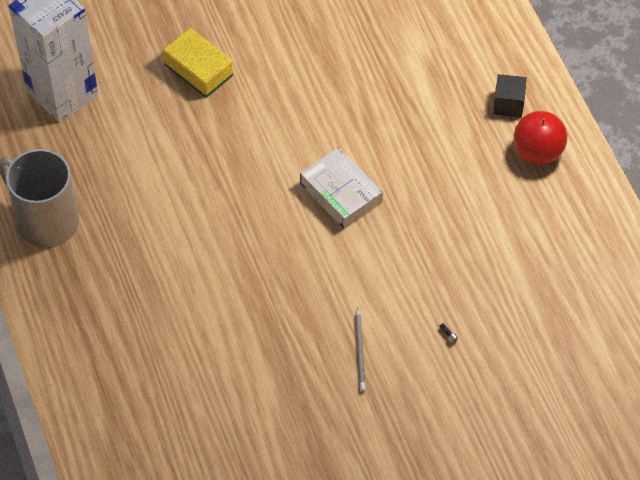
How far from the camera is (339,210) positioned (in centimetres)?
260.7

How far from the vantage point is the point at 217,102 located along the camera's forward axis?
2732mm

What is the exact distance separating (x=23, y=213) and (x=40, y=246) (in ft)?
0.252

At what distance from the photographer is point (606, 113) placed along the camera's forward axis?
3.564 m

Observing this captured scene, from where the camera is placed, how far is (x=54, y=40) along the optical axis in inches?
101.09

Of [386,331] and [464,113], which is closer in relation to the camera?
[386,331]

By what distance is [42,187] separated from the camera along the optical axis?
2.625 metres

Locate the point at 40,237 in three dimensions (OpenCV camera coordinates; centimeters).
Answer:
(-37.3, -0.3, 258.4)

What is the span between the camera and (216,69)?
8.912 feet

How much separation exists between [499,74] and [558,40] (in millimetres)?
972

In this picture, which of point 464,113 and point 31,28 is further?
point 464,113

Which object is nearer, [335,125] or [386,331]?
[386,331]

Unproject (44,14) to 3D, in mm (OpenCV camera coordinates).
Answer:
(-365, -299, 2563)

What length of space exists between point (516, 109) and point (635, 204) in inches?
8.45

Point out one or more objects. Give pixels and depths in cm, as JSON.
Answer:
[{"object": "pen", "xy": [360, 352], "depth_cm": 251.8}, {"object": "mug", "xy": [38, 185], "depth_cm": 261.9}]

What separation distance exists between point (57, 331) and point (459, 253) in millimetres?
546

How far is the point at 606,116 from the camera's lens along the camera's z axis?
11.681 ft

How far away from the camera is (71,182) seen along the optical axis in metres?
2.545
